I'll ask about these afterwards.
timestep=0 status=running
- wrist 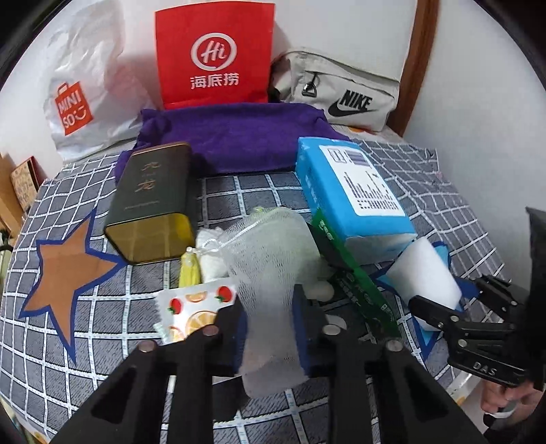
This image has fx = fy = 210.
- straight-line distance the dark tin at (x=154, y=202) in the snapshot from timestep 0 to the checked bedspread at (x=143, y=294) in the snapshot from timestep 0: 0.085 m
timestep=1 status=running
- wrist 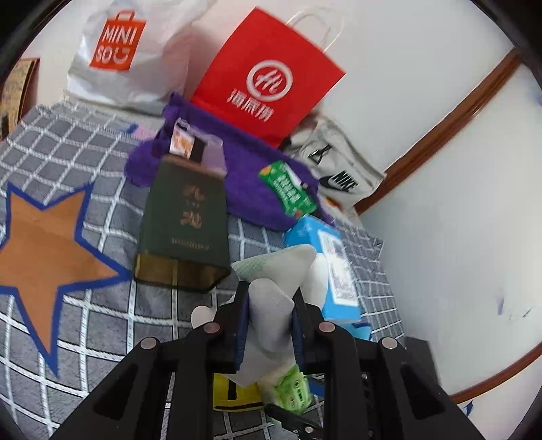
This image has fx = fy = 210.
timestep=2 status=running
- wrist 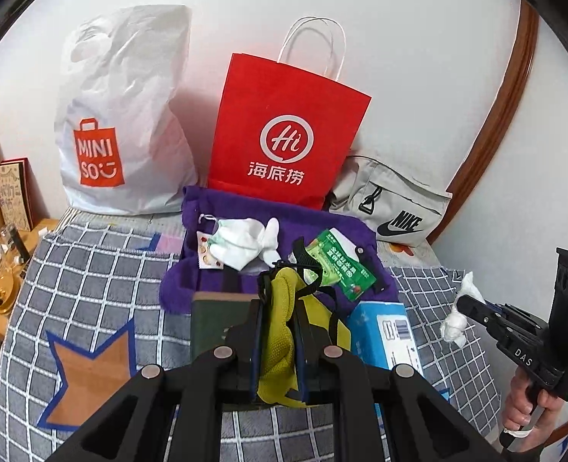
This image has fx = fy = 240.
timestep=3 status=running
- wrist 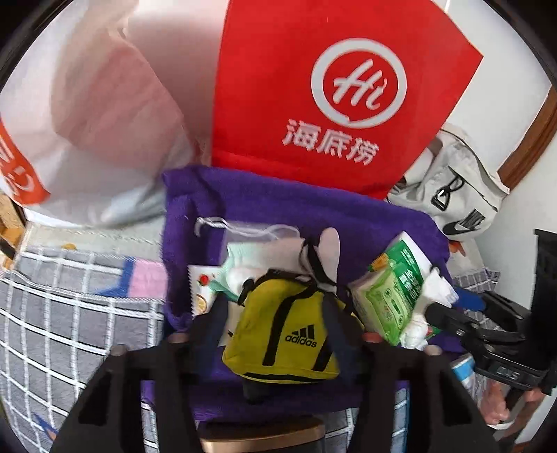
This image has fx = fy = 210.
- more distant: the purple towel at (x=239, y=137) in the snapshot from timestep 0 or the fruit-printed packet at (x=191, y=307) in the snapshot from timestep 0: the purple towel
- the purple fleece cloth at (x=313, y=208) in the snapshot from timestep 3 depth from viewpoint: 0.234 m
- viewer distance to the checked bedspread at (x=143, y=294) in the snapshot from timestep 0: 0.163 m
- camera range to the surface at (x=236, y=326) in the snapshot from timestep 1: 0.080 m
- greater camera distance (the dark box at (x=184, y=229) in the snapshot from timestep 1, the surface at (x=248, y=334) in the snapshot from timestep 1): the dark box at (x=184, y=229) in the snapshot from timestep 1
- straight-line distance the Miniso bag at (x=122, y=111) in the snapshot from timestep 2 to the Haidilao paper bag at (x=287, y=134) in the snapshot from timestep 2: 0.245 m
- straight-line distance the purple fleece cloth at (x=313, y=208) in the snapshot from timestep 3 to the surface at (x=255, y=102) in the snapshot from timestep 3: 0.130 m
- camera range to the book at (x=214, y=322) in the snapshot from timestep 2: 0.207 m
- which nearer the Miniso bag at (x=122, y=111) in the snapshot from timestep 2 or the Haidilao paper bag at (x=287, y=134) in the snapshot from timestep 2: the Miniso bag
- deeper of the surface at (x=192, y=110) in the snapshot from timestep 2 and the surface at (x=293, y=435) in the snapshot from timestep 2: the surface at (x=192, y=110) in the snapshot from timestep 2
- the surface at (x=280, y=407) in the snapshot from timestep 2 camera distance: 0.211 m
